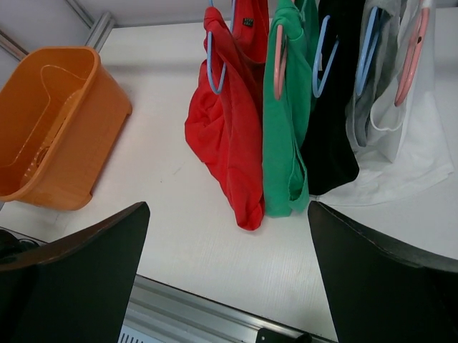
Which image direction, right or left, takes a centred tool toward the grey garment at [381, 74]?

Right

To drag the grey garment at [381, 74] toward the centre of the photo, which way should it be pulled, right or left?

Left

